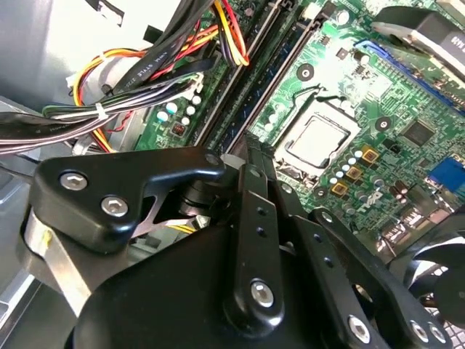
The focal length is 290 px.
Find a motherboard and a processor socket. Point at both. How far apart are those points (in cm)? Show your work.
Motherboard: at (351, 86), depth ≈ 20.1 cm
Processor socket: at (322, 130), depth ≈ 21.3 cm
Offset across the image ≈ 3.3 cm
Depth offset = 21.3 - 20.1 = 1.2 cm
Distance = √(offset across the image² + depth offset²) = √(3.3² + 1.2²) = 3.5 cm
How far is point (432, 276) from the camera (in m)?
0.200
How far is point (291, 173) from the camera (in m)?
0.237
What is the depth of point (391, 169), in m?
0.239
